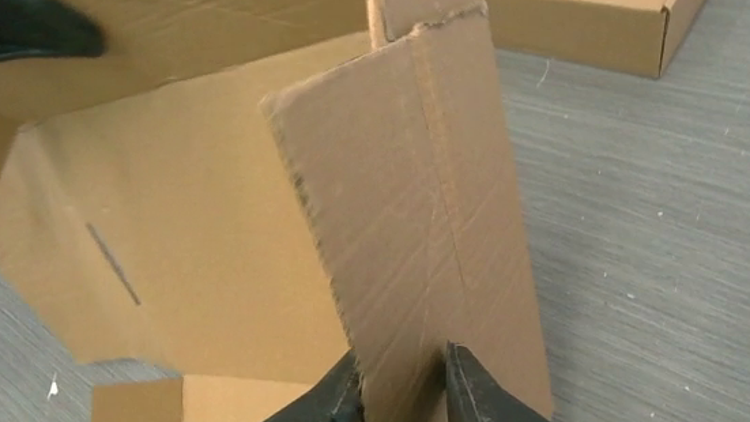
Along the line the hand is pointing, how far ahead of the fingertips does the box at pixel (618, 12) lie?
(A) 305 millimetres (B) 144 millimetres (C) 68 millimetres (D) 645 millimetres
A
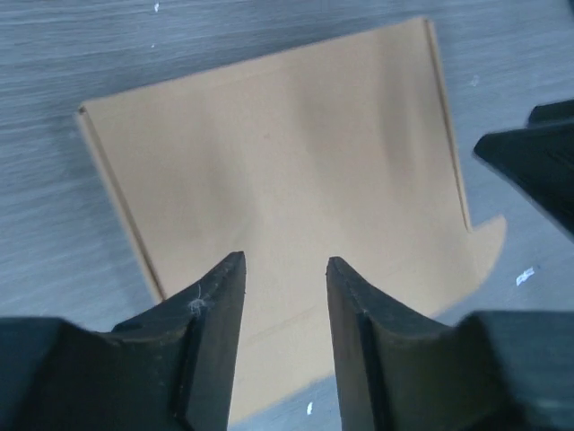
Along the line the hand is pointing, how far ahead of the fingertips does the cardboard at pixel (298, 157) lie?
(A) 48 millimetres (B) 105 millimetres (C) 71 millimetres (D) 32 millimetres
B
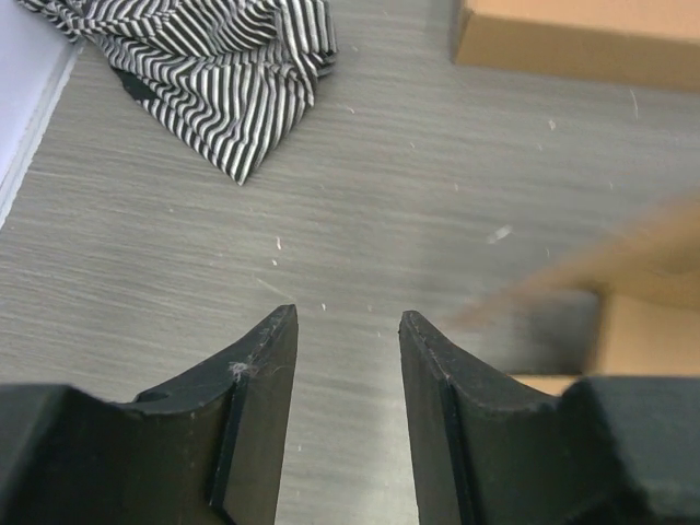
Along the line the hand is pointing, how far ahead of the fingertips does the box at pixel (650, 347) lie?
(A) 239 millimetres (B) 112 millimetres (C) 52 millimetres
C
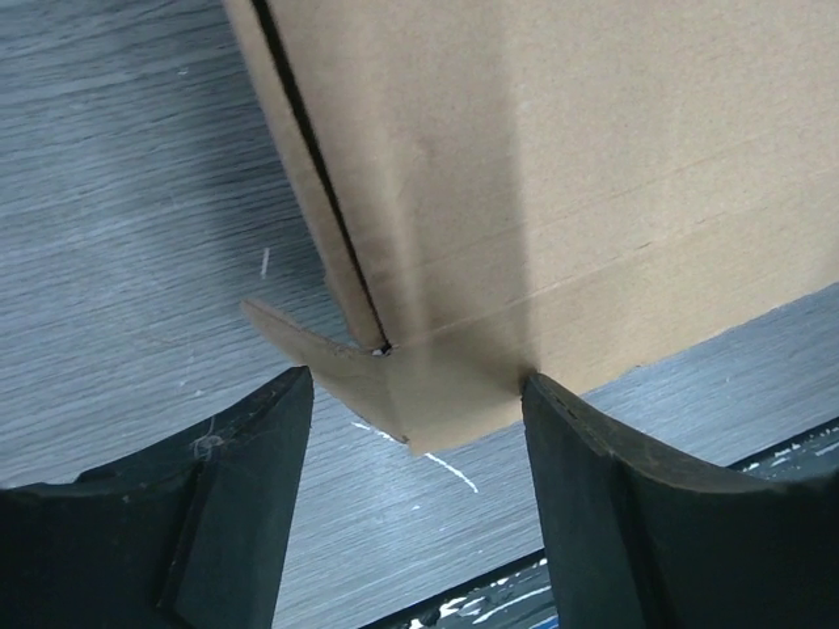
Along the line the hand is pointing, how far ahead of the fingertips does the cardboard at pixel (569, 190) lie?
15 millimetres
